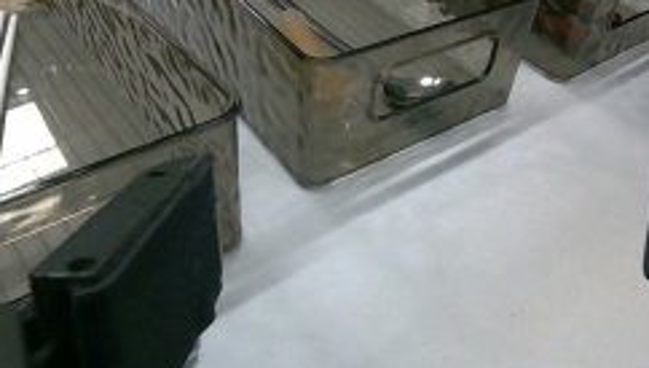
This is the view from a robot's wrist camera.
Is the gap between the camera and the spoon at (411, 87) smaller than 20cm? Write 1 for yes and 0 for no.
0
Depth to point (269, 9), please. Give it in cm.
~41.7cm
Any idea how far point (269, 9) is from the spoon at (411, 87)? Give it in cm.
~14.6cm
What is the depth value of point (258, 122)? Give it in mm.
~307mm
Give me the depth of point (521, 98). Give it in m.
~0.358m
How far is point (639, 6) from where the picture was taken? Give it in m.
~0.371m
